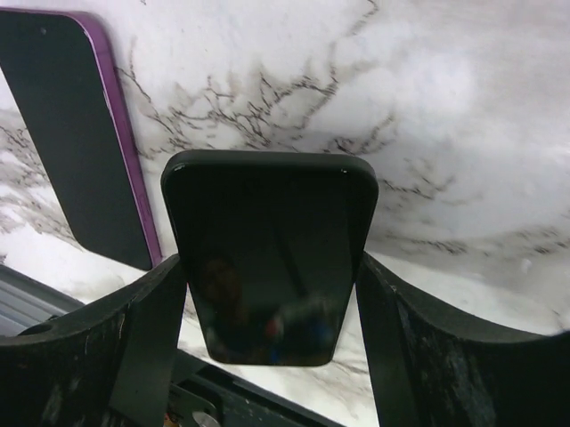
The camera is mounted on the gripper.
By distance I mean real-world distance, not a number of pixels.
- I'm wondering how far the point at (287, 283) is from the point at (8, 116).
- 20.1 cm
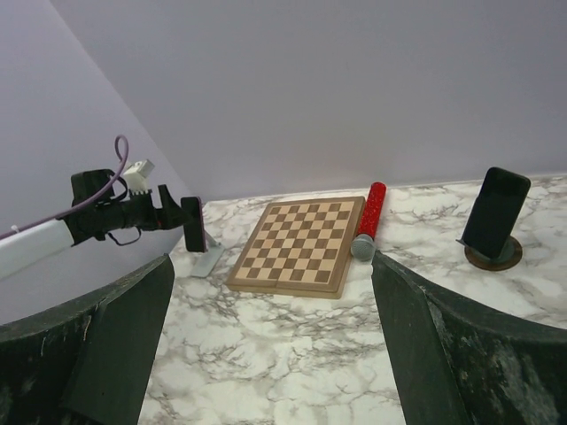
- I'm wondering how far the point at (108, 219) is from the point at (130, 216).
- 4.6 cm
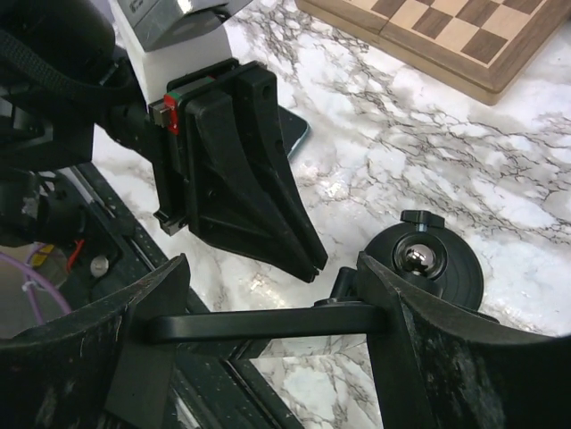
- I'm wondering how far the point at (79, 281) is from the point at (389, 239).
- 41.7 cm
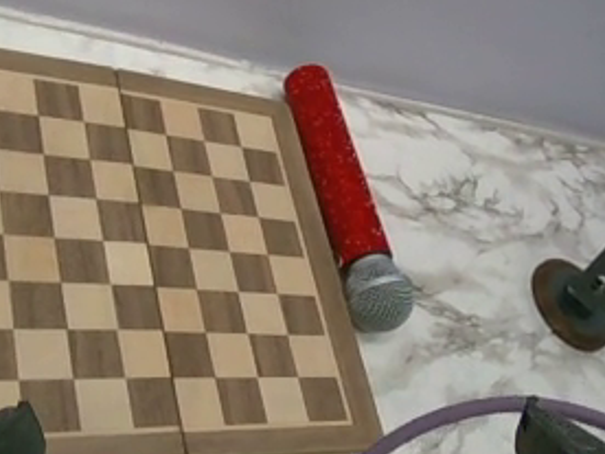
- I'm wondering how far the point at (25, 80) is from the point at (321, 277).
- 23.6 cm
